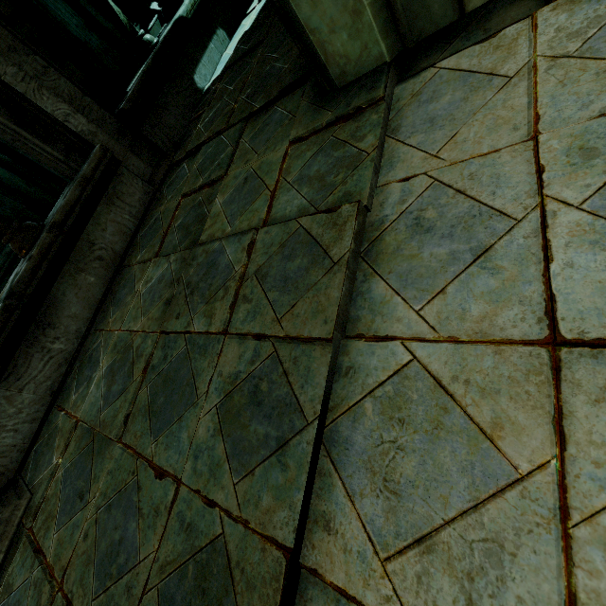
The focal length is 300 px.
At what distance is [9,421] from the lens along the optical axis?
2.79 metres

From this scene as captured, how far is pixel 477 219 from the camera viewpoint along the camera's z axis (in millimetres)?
1279

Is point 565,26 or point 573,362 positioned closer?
point 573,362

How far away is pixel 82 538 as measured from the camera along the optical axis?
1890 millimetres

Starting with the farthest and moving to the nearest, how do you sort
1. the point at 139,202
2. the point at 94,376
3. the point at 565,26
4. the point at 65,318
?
the point at 139,202
the point at 65,318
the point at 94,376
the point at 565,26

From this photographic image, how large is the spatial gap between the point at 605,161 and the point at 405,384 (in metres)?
1.05

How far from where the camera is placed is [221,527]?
1319 mm

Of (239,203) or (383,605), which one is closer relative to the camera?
(383,605)

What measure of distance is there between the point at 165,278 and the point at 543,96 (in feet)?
9.08

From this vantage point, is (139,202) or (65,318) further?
(139,202)

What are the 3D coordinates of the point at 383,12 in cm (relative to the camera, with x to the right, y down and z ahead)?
(48, -172, 180)

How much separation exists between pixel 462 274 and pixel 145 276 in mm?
2868

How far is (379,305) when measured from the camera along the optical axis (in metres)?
1.39

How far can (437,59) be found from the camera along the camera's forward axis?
190 cm

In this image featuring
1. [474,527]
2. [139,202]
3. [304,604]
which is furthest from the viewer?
[139,202]

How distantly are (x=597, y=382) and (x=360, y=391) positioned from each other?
73cm

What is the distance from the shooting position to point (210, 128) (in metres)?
3.56

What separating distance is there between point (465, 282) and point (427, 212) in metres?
0.43

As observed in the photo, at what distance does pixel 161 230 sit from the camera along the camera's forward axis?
129 inches

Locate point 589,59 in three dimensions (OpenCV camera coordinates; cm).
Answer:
(120, -102, 127)

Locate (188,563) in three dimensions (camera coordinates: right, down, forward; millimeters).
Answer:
(-508, 1162, 1350)

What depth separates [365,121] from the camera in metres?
1.94

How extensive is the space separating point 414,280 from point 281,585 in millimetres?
1257
